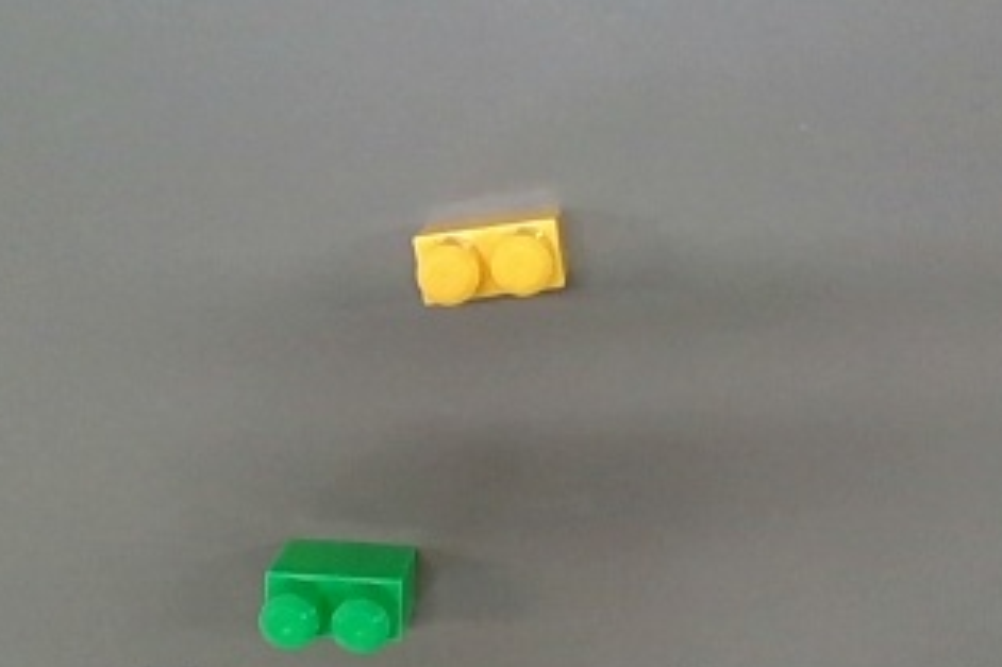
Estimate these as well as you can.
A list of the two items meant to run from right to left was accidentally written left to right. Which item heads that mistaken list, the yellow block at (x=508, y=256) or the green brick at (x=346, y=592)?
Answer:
the green brick
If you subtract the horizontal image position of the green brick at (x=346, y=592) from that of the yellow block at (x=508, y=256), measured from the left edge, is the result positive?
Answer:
yes
